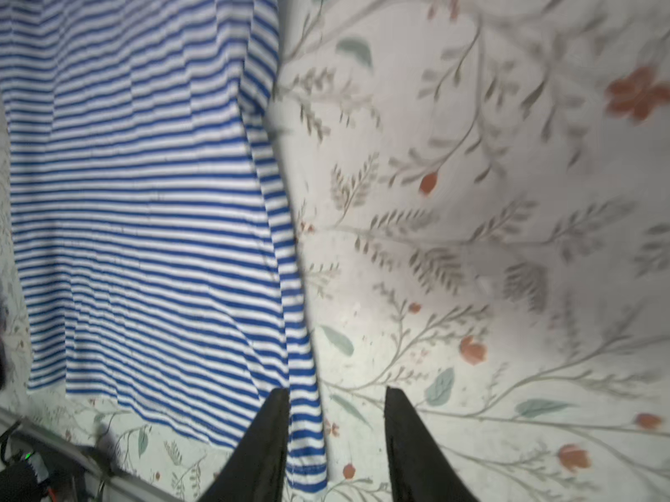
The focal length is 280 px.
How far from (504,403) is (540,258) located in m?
0.068

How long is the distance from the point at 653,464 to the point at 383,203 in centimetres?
15.2

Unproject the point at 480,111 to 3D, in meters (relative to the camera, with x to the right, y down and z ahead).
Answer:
(0.067, -0.060, 0.128)

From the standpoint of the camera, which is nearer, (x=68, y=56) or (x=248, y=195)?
(x=248, y=195)

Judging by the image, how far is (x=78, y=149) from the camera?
0.279 meters

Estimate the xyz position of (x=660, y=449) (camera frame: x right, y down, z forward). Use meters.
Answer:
(0.131, 0.074, 0.113)

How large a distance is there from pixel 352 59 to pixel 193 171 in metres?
0.137

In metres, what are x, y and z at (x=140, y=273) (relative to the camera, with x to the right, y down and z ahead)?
(-0.176, 0.019, 0.255)

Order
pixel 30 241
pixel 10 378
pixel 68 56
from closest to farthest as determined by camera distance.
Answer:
1. pixel 68 56
2. pixel 30 241
3. pixel 10 378

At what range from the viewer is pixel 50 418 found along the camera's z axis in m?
0.378

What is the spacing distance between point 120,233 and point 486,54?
12.14 inches

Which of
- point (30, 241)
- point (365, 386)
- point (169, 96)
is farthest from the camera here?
point (30, 241)

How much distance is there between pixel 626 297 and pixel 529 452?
7.9 cm

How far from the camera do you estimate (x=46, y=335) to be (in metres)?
0.312

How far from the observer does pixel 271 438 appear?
73mm

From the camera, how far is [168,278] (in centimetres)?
23.8

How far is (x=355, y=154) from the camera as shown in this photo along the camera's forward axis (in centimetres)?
15.7

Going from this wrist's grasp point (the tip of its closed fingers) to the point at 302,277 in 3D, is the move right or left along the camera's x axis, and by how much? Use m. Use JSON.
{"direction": "left", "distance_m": 0.022}

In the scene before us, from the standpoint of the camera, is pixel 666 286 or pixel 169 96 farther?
pixel 169 96

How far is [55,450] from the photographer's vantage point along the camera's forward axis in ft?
1.193

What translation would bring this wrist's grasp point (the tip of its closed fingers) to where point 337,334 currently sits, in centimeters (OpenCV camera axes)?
(0.1, -0.1, 7.8)

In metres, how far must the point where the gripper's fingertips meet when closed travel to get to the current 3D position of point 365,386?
0.080

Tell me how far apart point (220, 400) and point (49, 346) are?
0.793 feet

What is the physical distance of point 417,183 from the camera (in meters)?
0.144

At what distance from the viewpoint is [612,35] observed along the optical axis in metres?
0.107

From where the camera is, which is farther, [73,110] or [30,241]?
[30,241]

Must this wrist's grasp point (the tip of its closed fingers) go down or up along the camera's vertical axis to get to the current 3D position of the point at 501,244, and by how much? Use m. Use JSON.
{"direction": "up", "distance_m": 0.052}
